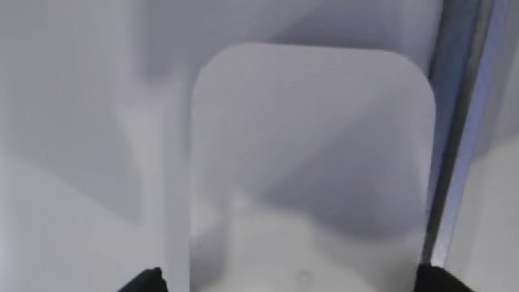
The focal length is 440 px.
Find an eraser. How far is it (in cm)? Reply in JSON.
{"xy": [309, 182], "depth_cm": 11.7}
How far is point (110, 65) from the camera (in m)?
0.142
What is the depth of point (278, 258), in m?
0.121
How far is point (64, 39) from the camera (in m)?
0.140
